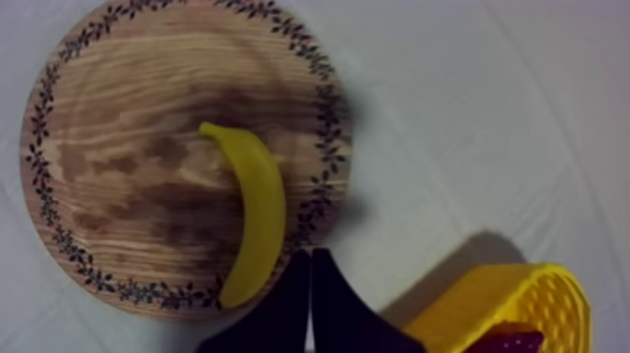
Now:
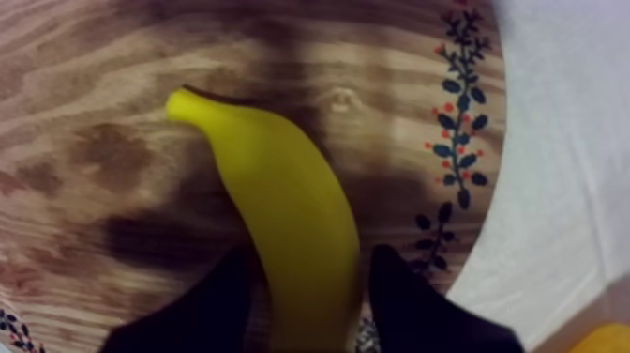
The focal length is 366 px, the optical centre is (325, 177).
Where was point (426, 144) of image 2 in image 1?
[312, 143]
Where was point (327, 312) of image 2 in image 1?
[269, 207]
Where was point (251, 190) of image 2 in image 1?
[236, 156]
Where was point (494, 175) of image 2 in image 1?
[349, 156]
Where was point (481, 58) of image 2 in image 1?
[335, 104]
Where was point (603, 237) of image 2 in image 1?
[445, 200]
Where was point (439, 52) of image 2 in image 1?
[314, 104]
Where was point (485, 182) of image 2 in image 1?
[344, 160]
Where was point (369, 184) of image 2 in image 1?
[287, 163]
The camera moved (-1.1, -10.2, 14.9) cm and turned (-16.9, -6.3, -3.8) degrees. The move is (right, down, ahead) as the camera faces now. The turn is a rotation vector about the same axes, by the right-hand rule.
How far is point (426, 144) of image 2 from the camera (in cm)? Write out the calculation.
Same point in image 1: (312, 143)
Lens distortion: small
Without the rotation = (312, 143) rotated by (16.9, 6.3, 3.8) degrees = (359, 28)
Disparity in y = 28 - 144 = -116 px
Pixels from centre = 28 - 177 = -149 px
Depth = (focal length * move down - pixels from centre * move ahead) / disparity = (366 * (-10.2) - (-149) * 14.9) / (-116) = (-3733.2 - (-2220.1)) / (-116) = -1513.1 / (-116) = 13.0 cm
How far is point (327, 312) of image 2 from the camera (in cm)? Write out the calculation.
Same point in image 1: (269, 207)
Lens distortion: small
Without the rotation = (269, 207) rotated by (16.9, 6.3, 3.8) degrees = (311, 95)
Disparity in y = 95 - 312 = -217 px
Pixels from centre = 95 - 177 = -82 px
Depth = (focal length * move down - pixels from centre * move ahead) / disparity = (366 * (-10.2) - (-82) * 14.9) / (-217) = (-3733.2 - (-1221.8)) / (-217) = -2511.4 / (-217) = 11.6 cm
